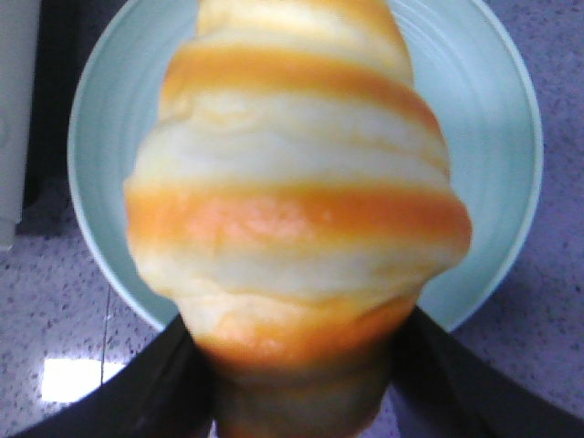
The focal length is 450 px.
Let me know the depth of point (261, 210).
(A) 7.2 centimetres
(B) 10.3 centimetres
(A)
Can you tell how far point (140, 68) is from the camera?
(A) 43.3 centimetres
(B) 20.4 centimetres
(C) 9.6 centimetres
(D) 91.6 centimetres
(B)
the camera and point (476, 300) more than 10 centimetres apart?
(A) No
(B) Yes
(B)
